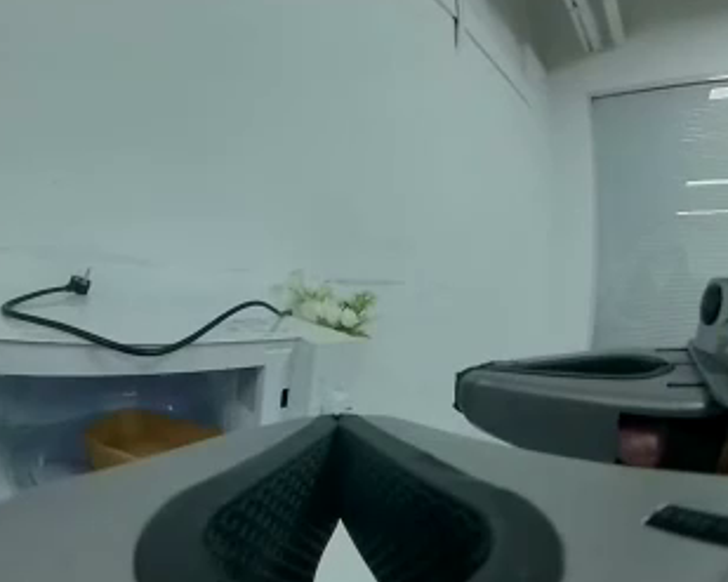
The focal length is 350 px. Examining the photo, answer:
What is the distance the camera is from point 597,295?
7.067ft

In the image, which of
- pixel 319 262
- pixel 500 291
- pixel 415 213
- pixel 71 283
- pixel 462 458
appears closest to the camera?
pixel 462 458

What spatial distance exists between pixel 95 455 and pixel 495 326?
5.279 feet

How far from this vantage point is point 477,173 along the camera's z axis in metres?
1.443

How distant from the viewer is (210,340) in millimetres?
358

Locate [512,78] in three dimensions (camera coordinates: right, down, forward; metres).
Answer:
(0.887, -1.200, 1.757)

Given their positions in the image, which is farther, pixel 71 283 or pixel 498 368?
pixel 71 283

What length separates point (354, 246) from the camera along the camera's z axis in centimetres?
95.7

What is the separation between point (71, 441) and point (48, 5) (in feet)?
2.429

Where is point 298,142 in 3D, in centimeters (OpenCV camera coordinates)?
(-15.8, -35.5, 79.1)

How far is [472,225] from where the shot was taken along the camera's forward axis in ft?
4.689

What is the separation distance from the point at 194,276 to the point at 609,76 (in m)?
2.911

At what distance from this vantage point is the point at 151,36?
20.14 inches

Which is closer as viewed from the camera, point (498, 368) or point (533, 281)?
point (498, 368)

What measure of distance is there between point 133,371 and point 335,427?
29.1 centimetres

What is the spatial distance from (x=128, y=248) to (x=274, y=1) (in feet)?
2.264

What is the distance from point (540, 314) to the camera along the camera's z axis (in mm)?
2158

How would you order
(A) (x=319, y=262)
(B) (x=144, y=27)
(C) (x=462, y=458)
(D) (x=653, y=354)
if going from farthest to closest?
(A) (x=319, y=262)
(B) (x=144, y=27)
(D) (x=653, y=354)
(C) (x=462, y=458)

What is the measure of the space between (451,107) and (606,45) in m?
1.929

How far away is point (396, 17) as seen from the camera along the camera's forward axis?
3.309ft

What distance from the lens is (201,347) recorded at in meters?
0.353

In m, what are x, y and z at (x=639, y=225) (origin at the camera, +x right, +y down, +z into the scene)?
(1.788, -0.364, 1.973)

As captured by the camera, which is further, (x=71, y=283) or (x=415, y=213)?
(x=415, y=213)
